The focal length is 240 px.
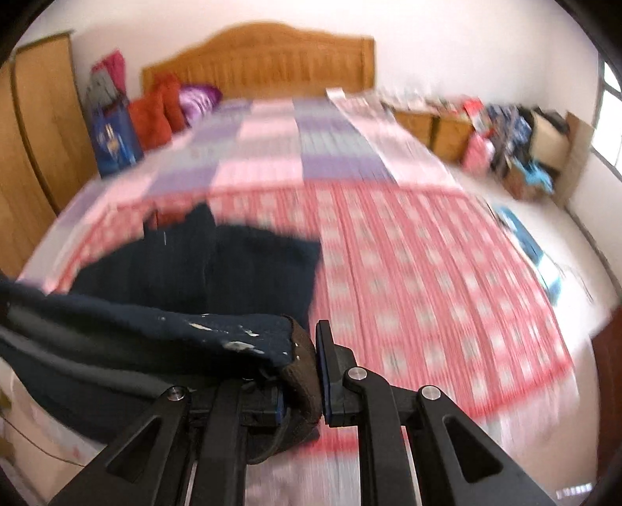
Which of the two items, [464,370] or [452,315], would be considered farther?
[452,315]

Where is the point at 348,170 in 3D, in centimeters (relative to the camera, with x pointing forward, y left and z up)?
(83.1, -13.7, 29.5)

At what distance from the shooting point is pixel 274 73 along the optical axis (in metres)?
1.564

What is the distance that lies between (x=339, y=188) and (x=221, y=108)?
1626 mm

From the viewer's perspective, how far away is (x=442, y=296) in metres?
0.448

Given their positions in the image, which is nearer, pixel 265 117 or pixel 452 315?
pixel 452 315

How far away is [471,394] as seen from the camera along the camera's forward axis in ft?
0.986

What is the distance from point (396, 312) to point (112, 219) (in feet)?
3.125

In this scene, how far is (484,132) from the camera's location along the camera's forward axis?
1793 millimetres

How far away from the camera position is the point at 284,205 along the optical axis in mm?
654

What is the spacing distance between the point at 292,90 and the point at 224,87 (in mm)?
578

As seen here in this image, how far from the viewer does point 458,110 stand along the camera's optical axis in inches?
67.72

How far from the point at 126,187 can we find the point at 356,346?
1116mm

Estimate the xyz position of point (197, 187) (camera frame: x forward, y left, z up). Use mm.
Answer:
(774, 401, 237)

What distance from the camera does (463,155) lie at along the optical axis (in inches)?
75.94

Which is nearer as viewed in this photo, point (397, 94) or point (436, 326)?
point (436, 326)

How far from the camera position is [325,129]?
118.5cm

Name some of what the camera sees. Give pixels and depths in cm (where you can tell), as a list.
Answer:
- band (299,372)
- red checked blanket (429,281): 47.6 cm
- wooden headboard (265,64): 149.6 cm
